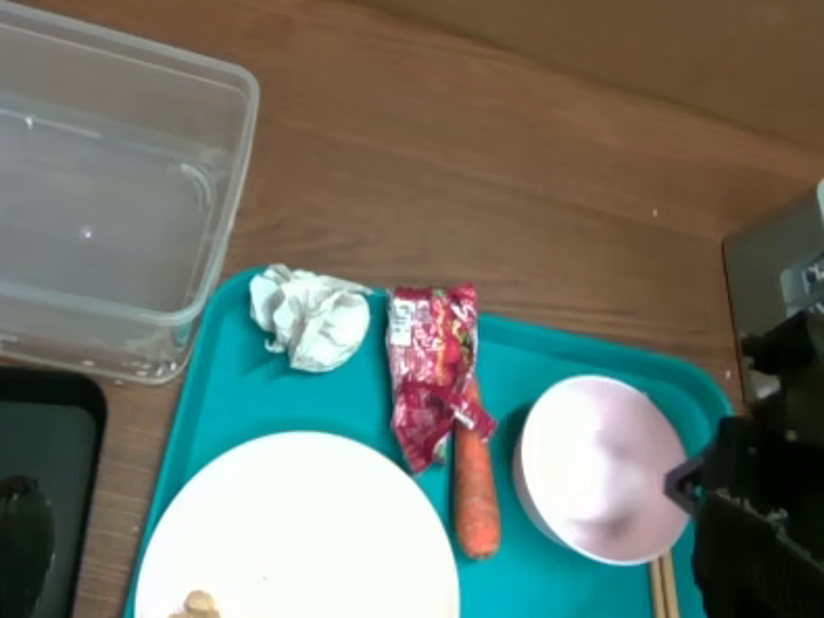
**Question:** Still short of the red wrapper @ x=430, y=312 after the jaws advance 60 centimetres straight ahead?
**Answer:** No.

**Question:** How far forward must the end effector still travel before its fingertips draw even with the teal tray @ x=543, y=596? [cm] Round it. Spell it out.
**Answer:** Twenty-three centimetres.

**Question:** Side offset from my fingertips to the red wrapper @ x=430, y=312? [cm] Round it. Spell it out.
**Answer:** Right: four centimetres.

**Question:** Is the teal tray @ x=543, y=596 sitting left or right of the fingertips?
**Answer:** Right.

